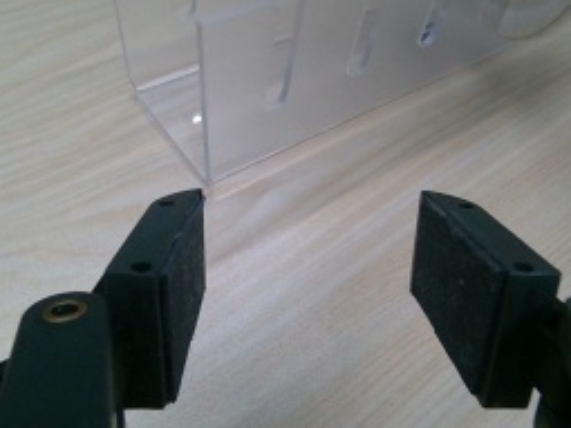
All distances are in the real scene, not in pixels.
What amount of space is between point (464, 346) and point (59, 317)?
0.068m

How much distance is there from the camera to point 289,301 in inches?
6.30

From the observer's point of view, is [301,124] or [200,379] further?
[301,124]

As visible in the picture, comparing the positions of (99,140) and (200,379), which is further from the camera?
(99,140)

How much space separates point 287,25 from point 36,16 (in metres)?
0.163

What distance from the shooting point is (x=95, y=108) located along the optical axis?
0.692ft

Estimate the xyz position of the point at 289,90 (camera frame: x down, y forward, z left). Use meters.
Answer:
(-0.045, 0.178, -0.001)

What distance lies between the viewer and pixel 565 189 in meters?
0.204

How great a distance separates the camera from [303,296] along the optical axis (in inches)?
6.36

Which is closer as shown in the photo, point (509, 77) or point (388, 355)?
point (388, 355)

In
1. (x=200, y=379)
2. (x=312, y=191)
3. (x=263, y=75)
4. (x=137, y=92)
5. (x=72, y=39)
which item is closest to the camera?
(x=200, y=379)

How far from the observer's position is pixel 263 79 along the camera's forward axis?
0.543ft

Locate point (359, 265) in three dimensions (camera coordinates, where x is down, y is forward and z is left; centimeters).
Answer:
(1.8, 17.1, -2.6)

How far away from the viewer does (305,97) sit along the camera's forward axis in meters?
0.187

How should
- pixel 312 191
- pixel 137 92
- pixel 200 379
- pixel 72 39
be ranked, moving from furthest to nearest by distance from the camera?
pixel 72 39, pixel 137 92, pixel 312 191, pixel 200 379

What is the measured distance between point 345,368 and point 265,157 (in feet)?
0.300

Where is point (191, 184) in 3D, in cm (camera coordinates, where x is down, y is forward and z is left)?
(-1.1, 18.9, 3.7)

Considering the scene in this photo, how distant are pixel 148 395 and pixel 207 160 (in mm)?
109

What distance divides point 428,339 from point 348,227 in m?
0.050

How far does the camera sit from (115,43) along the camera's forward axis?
24.1 centimetres

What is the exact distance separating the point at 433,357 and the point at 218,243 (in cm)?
8.1

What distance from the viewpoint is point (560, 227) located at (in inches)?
7.50

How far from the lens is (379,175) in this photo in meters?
0.200
